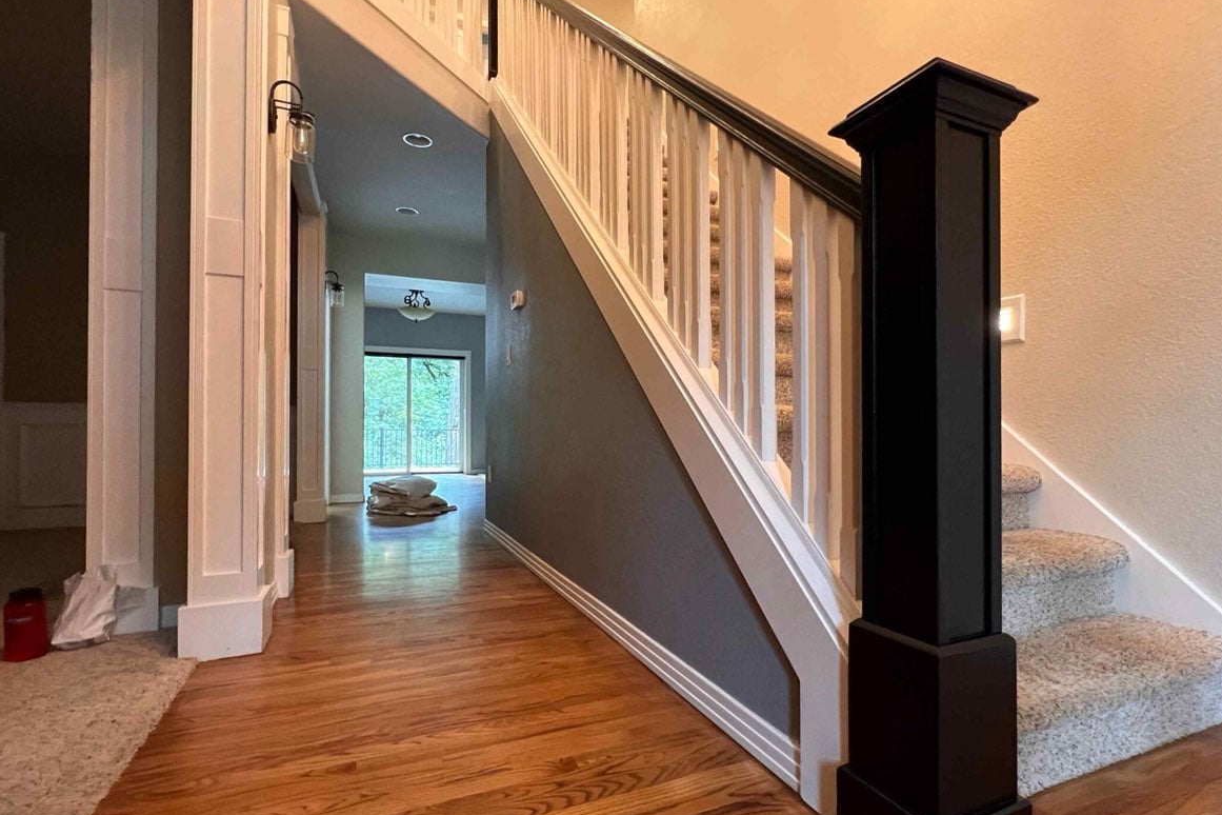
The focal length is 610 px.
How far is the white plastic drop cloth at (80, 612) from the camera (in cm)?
168.9
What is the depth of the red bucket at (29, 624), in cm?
158.6
